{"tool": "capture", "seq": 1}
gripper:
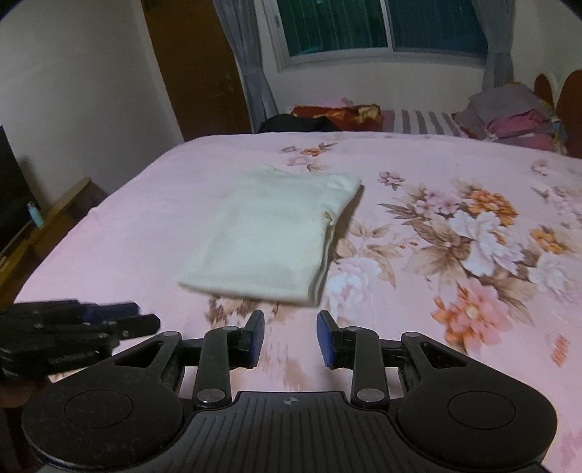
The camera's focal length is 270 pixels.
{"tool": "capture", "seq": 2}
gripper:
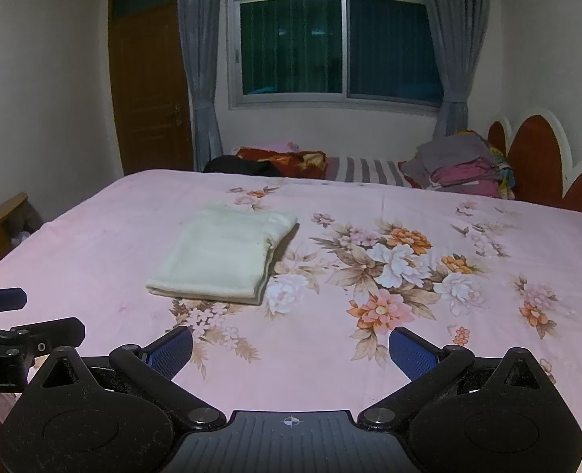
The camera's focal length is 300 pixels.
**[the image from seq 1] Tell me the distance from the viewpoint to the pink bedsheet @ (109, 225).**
0.515 meters.

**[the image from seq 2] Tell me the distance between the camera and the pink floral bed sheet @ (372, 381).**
0.295 meters.

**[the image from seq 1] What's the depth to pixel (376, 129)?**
1.213 meters.

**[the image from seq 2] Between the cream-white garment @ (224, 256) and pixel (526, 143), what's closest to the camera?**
The cream-white garment @ (224, 256).

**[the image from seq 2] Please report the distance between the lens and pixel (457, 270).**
0.474 meters.

